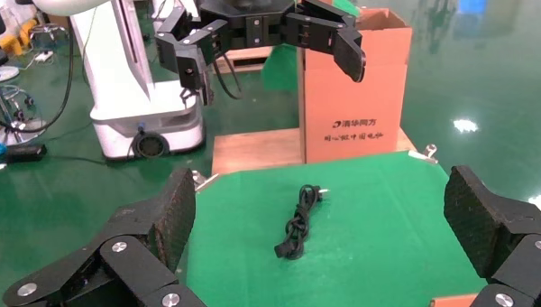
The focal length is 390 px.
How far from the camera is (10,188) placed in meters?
2.21

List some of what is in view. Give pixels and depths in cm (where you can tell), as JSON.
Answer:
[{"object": "looped black power cord", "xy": [298, 223]}, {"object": "tall cardboard carton", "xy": [354, 92], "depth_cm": 153.5}]

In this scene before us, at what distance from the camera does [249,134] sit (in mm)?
2337

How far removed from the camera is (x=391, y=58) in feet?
4.79

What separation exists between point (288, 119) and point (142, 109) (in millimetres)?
886

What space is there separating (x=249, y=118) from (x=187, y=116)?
46.4 cm

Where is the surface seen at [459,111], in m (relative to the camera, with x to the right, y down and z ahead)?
(1.241, -0.276, 2.503)

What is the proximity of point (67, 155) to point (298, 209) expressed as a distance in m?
2.06

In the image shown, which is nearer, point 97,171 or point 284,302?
point 284,302

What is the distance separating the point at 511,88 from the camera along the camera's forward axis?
8.883 ft

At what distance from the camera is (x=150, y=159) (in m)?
2.35

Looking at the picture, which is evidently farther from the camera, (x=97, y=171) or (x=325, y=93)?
(x=97, y=171)

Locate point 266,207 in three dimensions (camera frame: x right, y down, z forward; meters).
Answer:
(-0.008, 0.118, 0.864)

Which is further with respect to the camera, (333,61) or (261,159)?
(261,159)

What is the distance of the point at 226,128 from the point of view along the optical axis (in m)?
2.51

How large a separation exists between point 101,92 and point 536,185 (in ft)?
7.52

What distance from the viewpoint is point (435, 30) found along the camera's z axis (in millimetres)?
3746

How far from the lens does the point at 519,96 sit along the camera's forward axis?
2620mm
